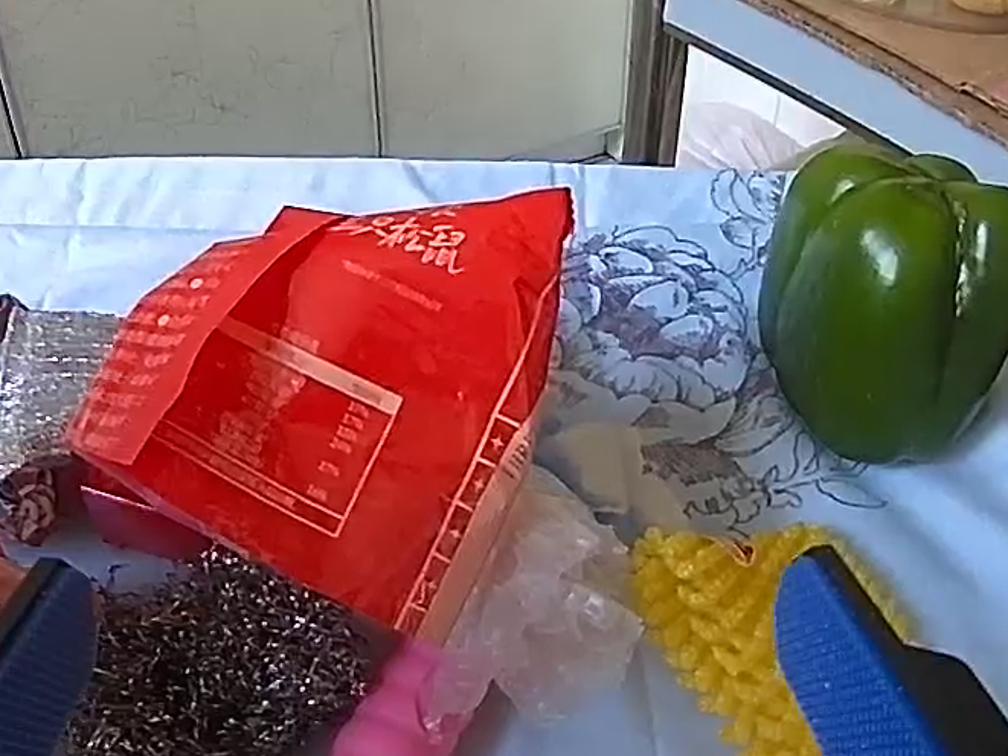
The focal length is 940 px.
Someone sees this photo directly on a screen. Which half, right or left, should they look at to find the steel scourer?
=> left
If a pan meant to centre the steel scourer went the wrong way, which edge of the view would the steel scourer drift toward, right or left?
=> left
